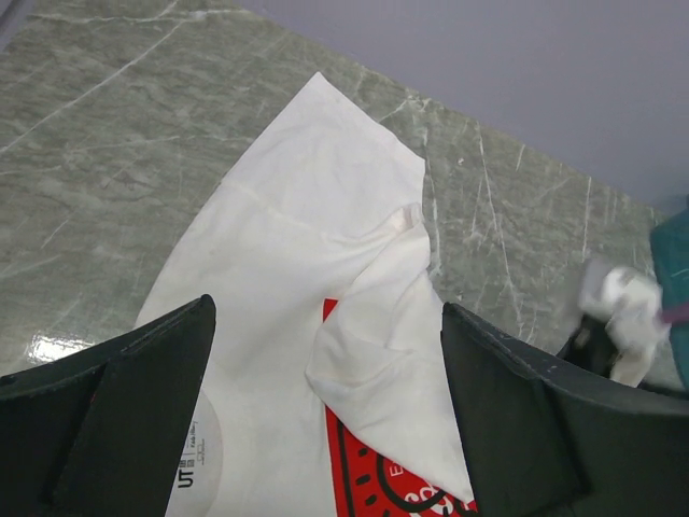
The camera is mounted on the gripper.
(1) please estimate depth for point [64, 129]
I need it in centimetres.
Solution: Estimated at 37cm.
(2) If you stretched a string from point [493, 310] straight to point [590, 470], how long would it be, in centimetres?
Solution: About 47cm, straight-line.
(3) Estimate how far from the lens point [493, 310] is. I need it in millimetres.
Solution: Looks like 509mm.
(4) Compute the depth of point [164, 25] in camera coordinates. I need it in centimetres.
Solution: Maybe 45cm.
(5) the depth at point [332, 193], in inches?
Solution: Roughly 18in from the viewpoint.
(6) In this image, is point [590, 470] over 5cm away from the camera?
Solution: Yep
